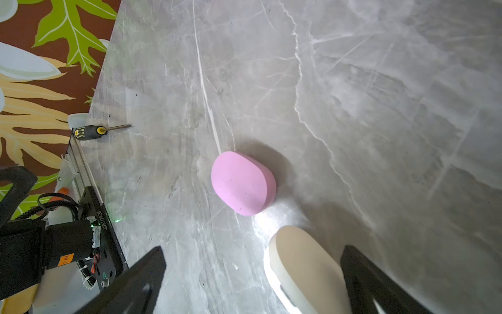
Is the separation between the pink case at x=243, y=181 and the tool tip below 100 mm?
yes
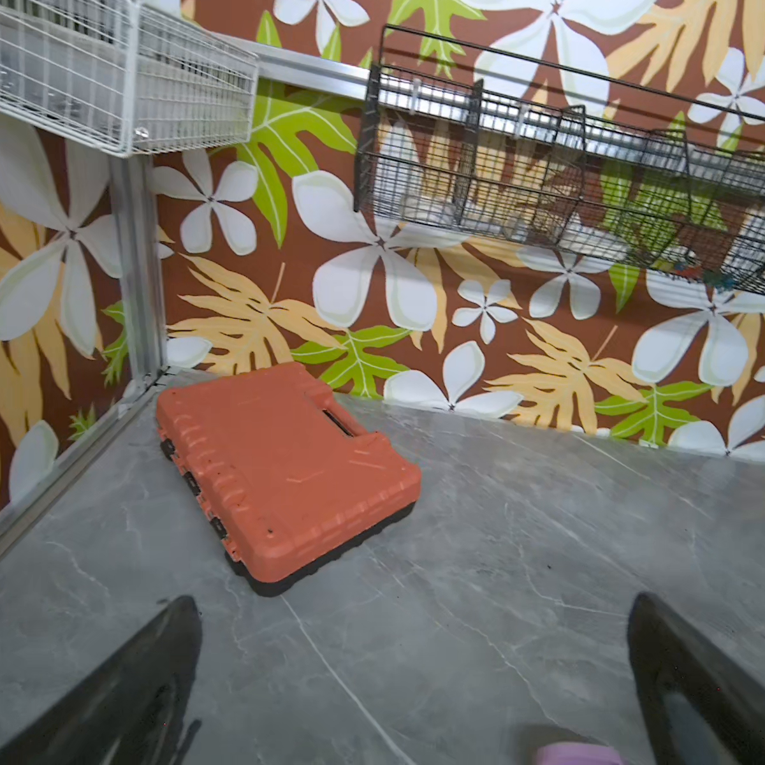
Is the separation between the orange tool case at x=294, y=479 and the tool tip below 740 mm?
yes
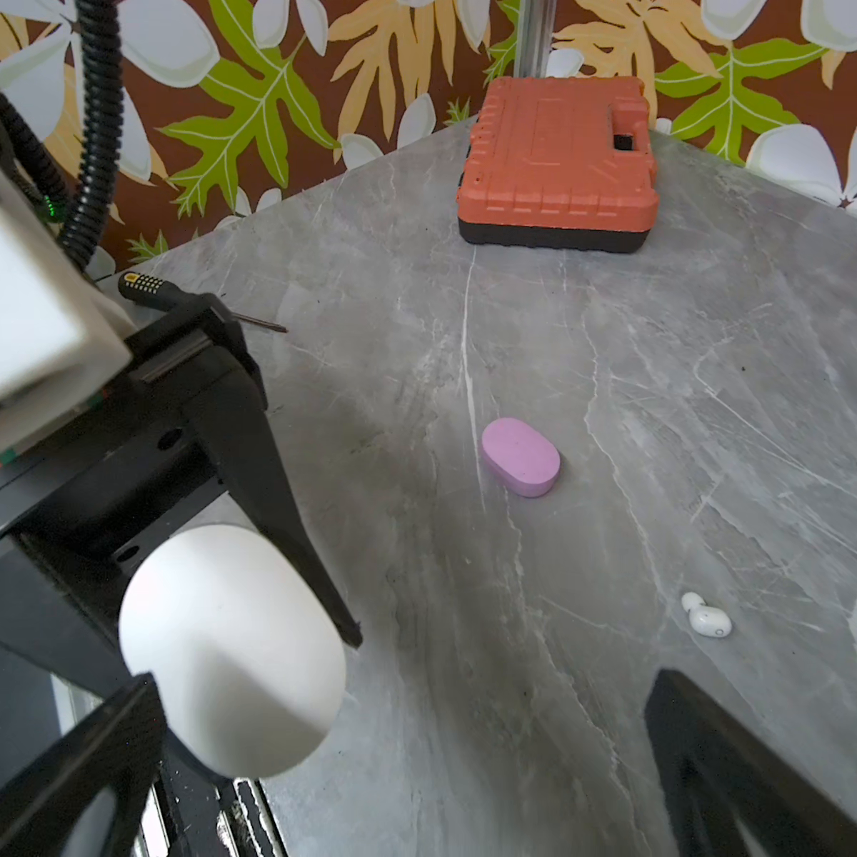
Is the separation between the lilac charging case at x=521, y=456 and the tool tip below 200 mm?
no
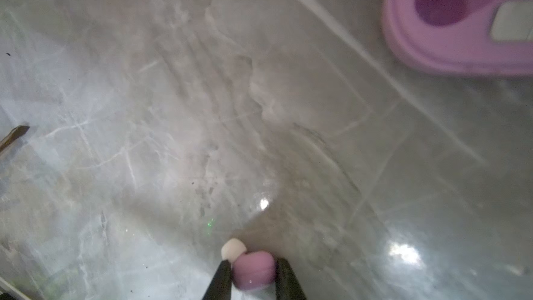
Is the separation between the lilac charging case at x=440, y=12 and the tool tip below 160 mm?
yes
